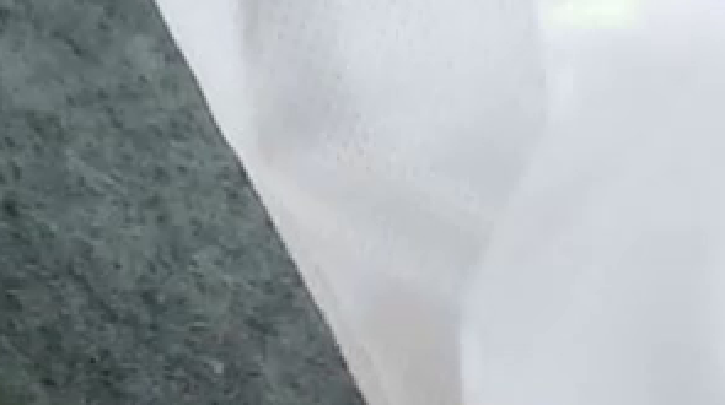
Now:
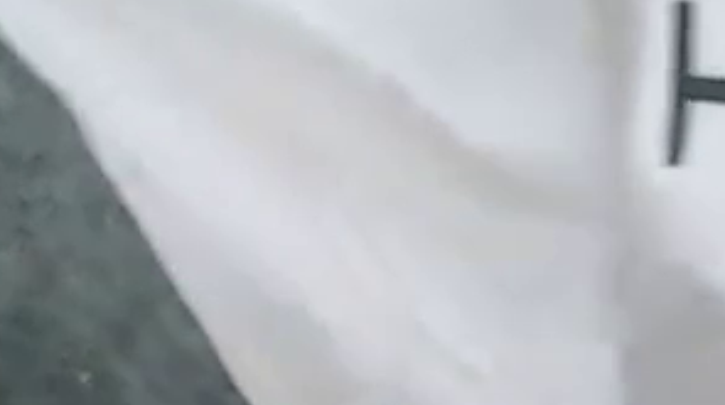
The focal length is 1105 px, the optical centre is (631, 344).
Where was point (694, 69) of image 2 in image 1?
moved
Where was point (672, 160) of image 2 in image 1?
moved
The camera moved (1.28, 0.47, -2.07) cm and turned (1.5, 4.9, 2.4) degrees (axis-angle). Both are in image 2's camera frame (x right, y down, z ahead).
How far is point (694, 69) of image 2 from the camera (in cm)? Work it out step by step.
In image 1: it moved, so can't triangulate
Estimated depth: about 12.9 cm
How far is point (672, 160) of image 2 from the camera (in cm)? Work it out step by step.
In image 1: it moved, so can't triangulate
Estimated depth: about 13.4 cm
